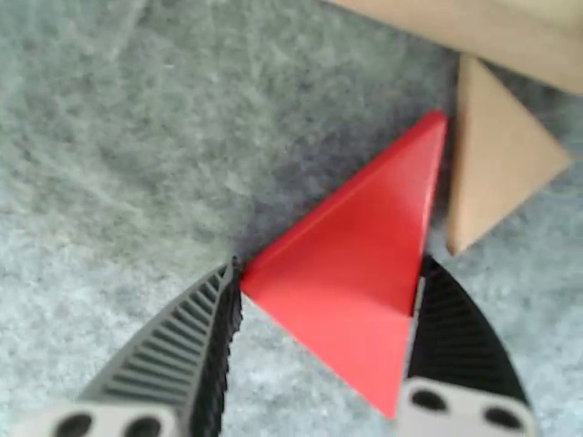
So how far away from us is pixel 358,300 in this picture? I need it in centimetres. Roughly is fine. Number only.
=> 12
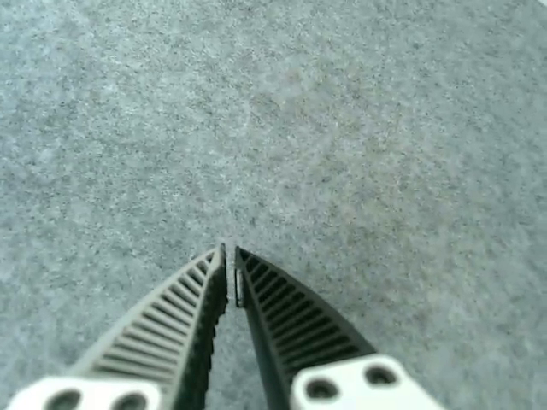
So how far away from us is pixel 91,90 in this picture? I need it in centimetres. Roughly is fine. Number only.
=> 18
